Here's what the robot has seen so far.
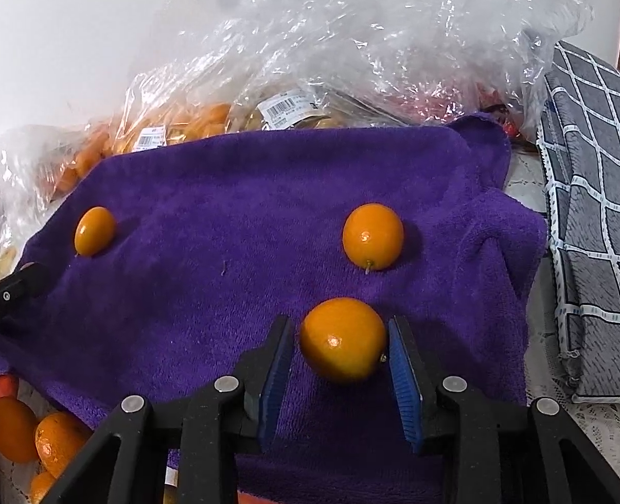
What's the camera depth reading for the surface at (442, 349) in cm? Measured from the camera, the surface at (442, 349) is 12.3 cm away.
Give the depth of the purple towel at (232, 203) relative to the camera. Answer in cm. Looking through the camera, the purple towel at (232, 203) is about 22.4 cm away.
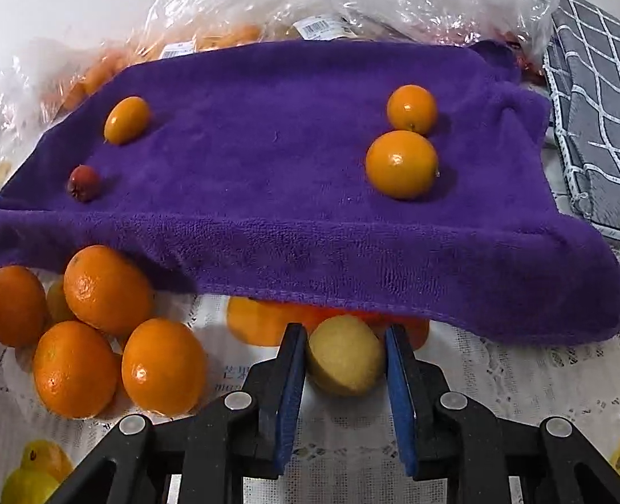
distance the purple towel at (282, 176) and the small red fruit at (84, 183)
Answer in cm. The Euclidean distance from the purple towel at (282, 176) to the small red fruit at (84, 183) measures 13.4 cm.
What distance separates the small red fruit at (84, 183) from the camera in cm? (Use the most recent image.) From the look of it, the small red fruit at (84, 183) is 19.4 cm from the camera.
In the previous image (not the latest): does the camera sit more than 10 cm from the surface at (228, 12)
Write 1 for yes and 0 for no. 1
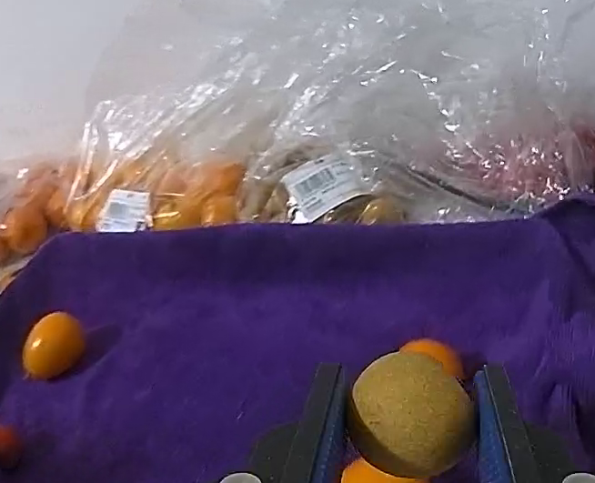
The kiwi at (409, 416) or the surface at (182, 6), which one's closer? In this photo, of the surface at (182, 6) and the kiwi at (409, 416), the one closer to the camera is the kiwi at (409, 416).
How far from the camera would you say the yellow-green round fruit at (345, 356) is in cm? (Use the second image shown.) Measured from the camera, the yellow-green round fruit at (345, 356) is 10.5 cm away.
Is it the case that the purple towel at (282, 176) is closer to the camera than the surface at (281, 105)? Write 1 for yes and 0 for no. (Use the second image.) 1
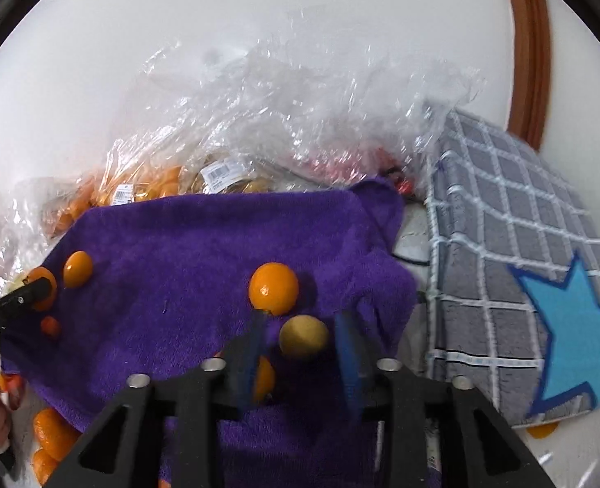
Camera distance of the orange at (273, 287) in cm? The estimated depth of the orange at (273, 287) from the camera is 14.5 cm.
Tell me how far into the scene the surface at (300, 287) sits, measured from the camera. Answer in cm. In this image, the depth of the surface at (300, 287) is roughly 16.9 cm.
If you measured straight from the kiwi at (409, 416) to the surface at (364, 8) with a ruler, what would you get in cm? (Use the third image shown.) Going straight from the kiwi at (409, 416) to the surface at (364, 8) covers 30.8 cm.
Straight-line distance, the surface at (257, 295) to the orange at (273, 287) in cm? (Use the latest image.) The vector from the surface at (257, 295) to the orange at (273, 287) has a length of 1.2 cm.
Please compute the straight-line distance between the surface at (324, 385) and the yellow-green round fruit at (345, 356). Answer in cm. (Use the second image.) A straight line from the surface at (324, 385) to the yellow-green round fruit at (345, 356) would be 1.4 cm long.
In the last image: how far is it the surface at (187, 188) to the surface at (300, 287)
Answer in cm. Measured in 3D, the distance from the surface at (187, 188) to the surface at (300, 287) is 18.1 cm.
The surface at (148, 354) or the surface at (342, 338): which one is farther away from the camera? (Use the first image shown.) Checking the surface at (148, 354) against the surface at (342, 338), the farther from the camera turns out to be the surface at (148, 354).
